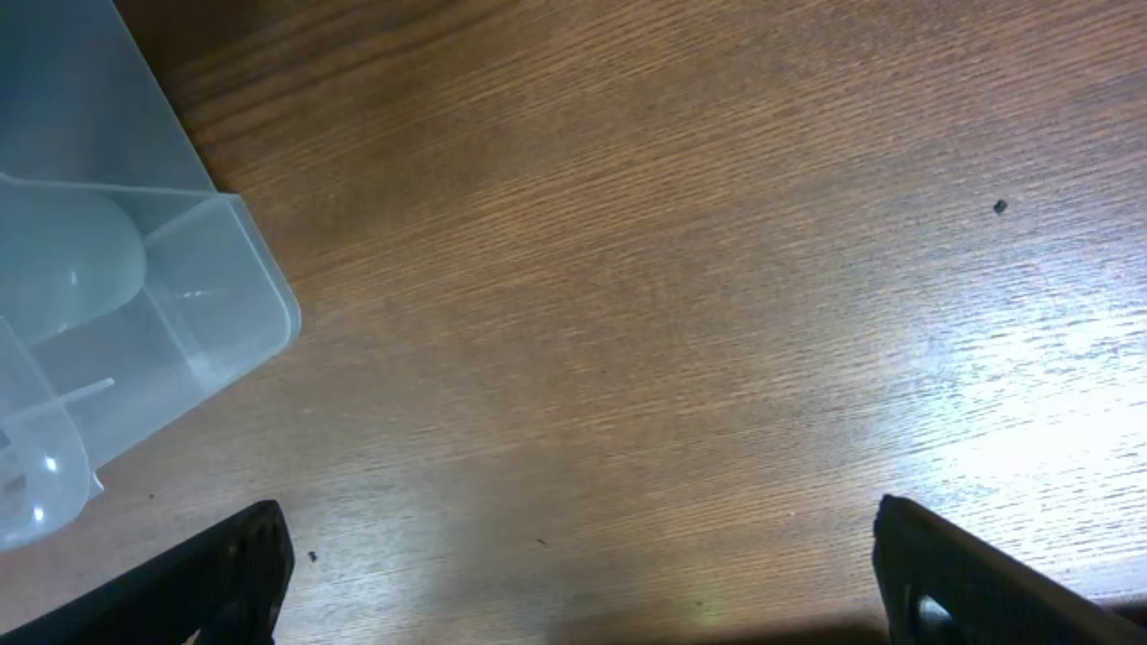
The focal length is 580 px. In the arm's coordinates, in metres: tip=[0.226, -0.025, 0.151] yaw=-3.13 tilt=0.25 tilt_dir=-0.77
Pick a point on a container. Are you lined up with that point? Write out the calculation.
Container: at (146, 382)
Where the gripper would land: (638, 309)
Error right in the image ≈ -0.259 m
Error up in the image ≈ -0.051 m
Image right, in the arm's axes = (cos(yaw), sin(yaw)) = (cos(-3.13), sin(-3.13)) = (-1.000, -0.012)
Image up, in the arm's axes = (-sin(yaw), cos(yaw)) = (0.012, -1.000)
Move = error right × image right + error up × image up = -0.259 × (-1.000, -0.012) + (-0.051) × (0.012, -1.000) = (0.258, 0.054) m
Target = tip + move = (0.226, -0.025) + (0.258, 0.054) = (0.484, 0.029) m
Length of the move = √(0.258² + 0.054²) = 0.264 m
Lined up (within 0.02 m)? 0.264 ≥ 0.02, so no
